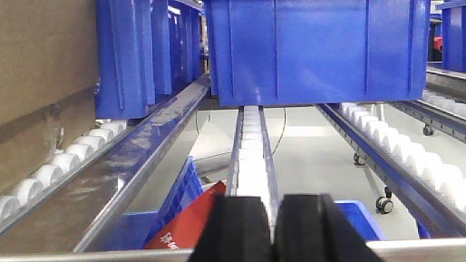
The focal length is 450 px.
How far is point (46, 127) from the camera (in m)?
0.406
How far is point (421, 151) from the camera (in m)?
0.420
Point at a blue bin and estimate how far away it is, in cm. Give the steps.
Location: (317, 42)
Edges: (211, 45), (427, 44)
Apparent span = sqrt((427 - 211)^2 + (45 - 44)^2) = 216 px
True span ≈ 33.0 cm
Distance from the camera = focal length * true span / apparent span = 450 * 33.0 / 216 = 68.8 cm
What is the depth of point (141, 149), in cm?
42.4
